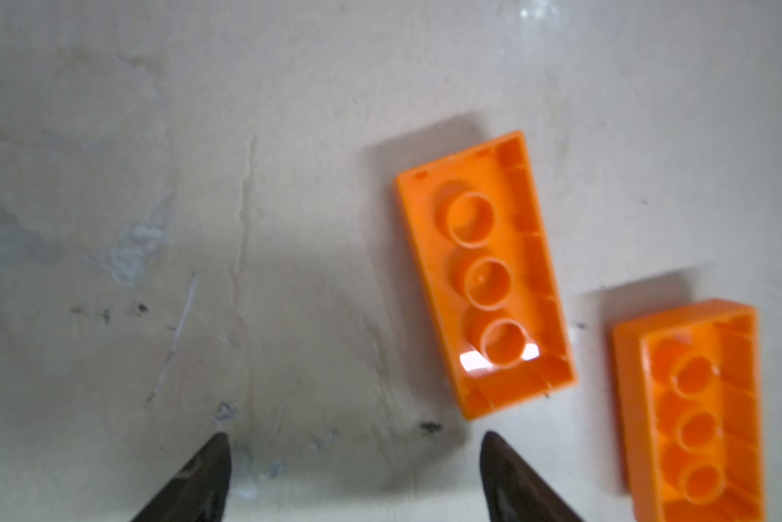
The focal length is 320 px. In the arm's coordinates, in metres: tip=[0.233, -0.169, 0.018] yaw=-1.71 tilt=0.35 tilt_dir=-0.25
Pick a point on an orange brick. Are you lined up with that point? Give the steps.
Orange brick: at (687, 364)
Spot straight below the gripper: (351, 433)
Offset right in the image ≈ 0.097 m
Offset up in the image ≈ 0.023 m
Image right, in the arm's axes = (cos(yaw), sin(yaw)) = (cos(-1.71), sin(-1.71)) = (-0.139, -0.990)
Image up, in the arm's axes = (-sin(yaw), cos(yaw)) = (0.990, -0.139)
Move = offset right · image right + offset up · image up = 0.097 · (-0.139, -0.990) + 0.023 · (0.990, -0.139) = (0.009, -0.099) m
Goal = tip + move = (0.233, -0.169) + (0.009, -0.099) = (0.242, -0.268) m
Length of the move = √(0.009² + (-0.099)²) = 0.099 m
Lined up (within 0.02 m)? 0.099 ≥ 0.02, so no
